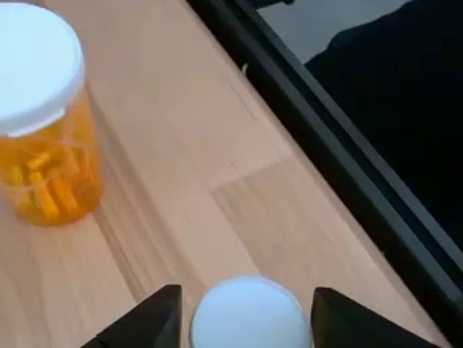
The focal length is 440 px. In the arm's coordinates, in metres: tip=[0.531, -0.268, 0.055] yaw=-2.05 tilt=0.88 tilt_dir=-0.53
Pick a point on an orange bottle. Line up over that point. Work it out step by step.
Orange bottle: pixel (6, 114)
Going straight down, the gripper lands at: (249, 309)
Gap right in the picture ≈ -0.066 m
Gap up in the picture ≈ 0.046 m
Picture right, in the arm's axes = (cos(yaw), sin(yaw)) = (cos(-2.05), sin(-2.05)) = (-0.461, -0.887)
Picture up, in the arm's axes = (-sin(yaw), cos(yaw)) = (0.887, -0.461)
Move = gap right × picture right + gap up × picture up = -0.066 × (-0.461, -0.887) + 0.046 × (0.887, -0.461) = (0.071, 0.037) m
Target = tip + move = (0.531, -0.268) + (0.071, 0.037) = (0.602, -0.231) m
Length of the move = √(0.071² + 0.037²) = 0.080 m
Lined up to begin with (within 0.02 m)? 0.080 ≥ 0.02, so no
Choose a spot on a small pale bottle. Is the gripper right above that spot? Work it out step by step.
Small pale bottle: pixel (244, 339)
Going straight down, the gripper lands at: (249, 309)
Gap right in the picture ≈ -0.003 m
Gap up in the picture ≈ -0.012 m
Picture right, in the arm's axes = (cos(yaw), sin(yaw)) = (cos(-2.05), sin(-2.05)) = (-0.461, -0.887)
Picture up, in the arm's axes = (-sin(yaw), cos(yaw)) = (0.887, -0.461)
Move = gap right × picture right + gap up × picture up = -0.003 × (-0.461, -0.887) + (-0.012) × (0.887, -0.461) = (-0.009, 0.008) m
Target = tip + move = (0.531, -0.268) + (-0.009, 0.008) = (0.522, -0.260) m
Length of the move = √((-0.009)² + 0.008²) = 0.012 m
Lined up (within 0.02 m)? 0.012 < 0.02, so yes
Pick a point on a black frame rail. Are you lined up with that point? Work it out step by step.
Black frame rail: pixel (365, 188)
Going straight down, the gripper lands at: (249, 309)
Gap right in the picture ≈ 0.059 m
Gap up in the picture ≈ 0.070 m
Picture right, in the arm's axes = (cos(yaw), sin(yaw)) = (cos(-2.05), sin(-2.05)) = (-0.461, -0.887)
Picture up, in the arm's axes = (-sin(yaw), cos(yaw)) = (0.887, -0.461)
Move = gap right × picture right + gap up × picture up = 0.059 × (-0.461, -0.887) + 0.070 × (0.887, -0.461) = (0.035, -0.085) m
Target = tip + move = (0.531, -0.268) + (0.035, -0.085) = (0.566, -0.353) m
Length of the move = √(0.035² + (-0.085)²) = 0.092 m
Lined up (within 0.02 m)? 0.092 ≥ 0.02, so no
